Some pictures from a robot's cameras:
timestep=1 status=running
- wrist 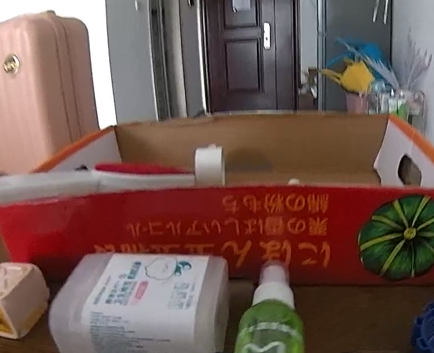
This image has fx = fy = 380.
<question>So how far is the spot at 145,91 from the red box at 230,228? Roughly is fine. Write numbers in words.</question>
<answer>three hundred twenty-eight centimetres</answer>
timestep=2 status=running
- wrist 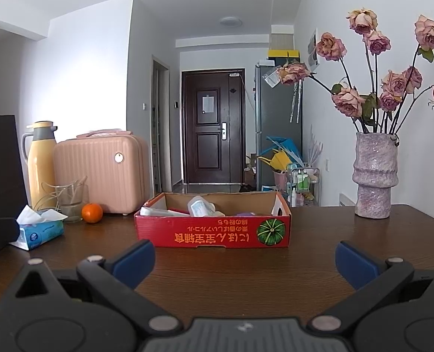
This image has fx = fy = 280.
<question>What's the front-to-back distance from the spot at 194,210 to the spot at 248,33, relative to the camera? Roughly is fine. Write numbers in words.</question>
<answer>three hundred seventy-one centimetres</answer>
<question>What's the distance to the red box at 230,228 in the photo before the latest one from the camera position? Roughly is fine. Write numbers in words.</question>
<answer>twenty-two centimetres</answer>
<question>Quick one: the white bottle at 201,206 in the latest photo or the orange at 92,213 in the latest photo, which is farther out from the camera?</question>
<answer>the orange</answer>
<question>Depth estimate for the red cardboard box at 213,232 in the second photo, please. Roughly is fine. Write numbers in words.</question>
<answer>fifty-six centimetres</answer>
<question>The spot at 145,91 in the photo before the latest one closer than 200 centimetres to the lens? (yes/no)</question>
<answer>no</answer>
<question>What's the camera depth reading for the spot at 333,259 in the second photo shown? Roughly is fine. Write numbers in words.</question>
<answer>forty-eight centimetres</answer>
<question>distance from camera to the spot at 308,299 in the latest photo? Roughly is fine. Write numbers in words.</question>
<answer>thirty-six centimetres</answer>
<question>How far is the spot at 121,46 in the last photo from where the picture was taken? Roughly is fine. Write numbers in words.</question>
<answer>two hundred eighty-five centimetres</answer>
